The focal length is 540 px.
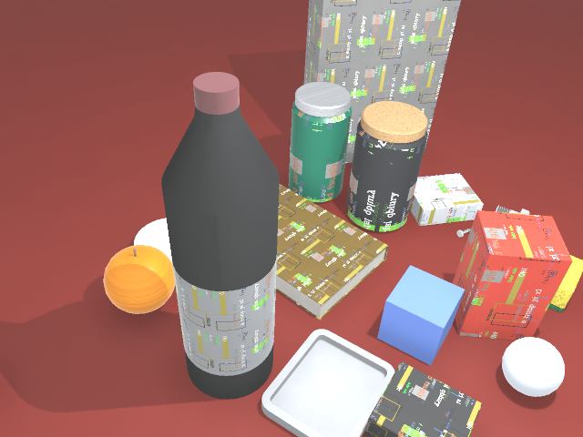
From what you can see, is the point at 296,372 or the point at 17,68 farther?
the point at 17,68

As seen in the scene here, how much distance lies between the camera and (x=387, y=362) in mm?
551

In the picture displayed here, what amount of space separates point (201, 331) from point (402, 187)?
1.072ft

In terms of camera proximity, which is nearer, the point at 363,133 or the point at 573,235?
the point at 363,133

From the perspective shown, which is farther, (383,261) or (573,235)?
(573,235)

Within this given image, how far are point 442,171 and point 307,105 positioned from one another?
0.915 ft

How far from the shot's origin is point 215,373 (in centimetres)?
49.9

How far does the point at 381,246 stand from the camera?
663 millimetres

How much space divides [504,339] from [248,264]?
0.335m

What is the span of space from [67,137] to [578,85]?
971mm

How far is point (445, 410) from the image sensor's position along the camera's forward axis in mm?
492

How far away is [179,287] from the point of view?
0.447 meters

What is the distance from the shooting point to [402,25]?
2.348ft

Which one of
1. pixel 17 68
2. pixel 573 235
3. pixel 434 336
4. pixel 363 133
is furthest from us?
pixel 17 68

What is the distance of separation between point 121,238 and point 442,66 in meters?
0.502

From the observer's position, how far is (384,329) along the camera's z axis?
57.3cm

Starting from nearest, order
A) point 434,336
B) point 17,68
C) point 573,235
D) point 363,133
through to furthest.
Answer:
point 434,336
point 363,133
point 573,235
point 17,68

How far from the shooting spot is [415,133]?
2.057 ft

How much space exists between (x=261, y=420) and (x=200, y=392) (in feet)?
0.218

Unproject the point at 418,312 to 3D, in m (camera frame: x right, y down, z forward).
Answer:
(0.126, 0.094, 0.538)

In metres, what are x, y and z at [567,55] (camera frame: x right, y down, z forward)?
(0.612, -0.363, 1.204)

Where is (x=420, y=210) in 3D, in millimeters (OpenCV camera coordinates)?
(173, -10, 726)

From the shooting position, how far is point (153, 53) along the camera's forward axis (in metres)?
1.119
